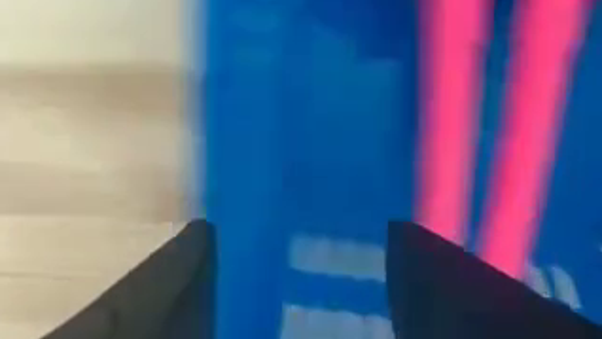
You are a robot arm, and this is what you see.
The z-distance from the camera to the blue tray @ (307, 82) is 16.2 centimeters.
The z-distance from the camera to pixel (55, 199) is 19.2 centimeters.
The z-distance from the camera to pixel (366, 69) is 16.0 centimeters.
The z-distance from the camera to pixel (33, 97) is 17.5 centimeters.
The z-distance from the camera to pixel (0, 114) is 17.9 centimeters.
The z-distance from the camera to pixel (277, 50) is 15.0 centimeters.
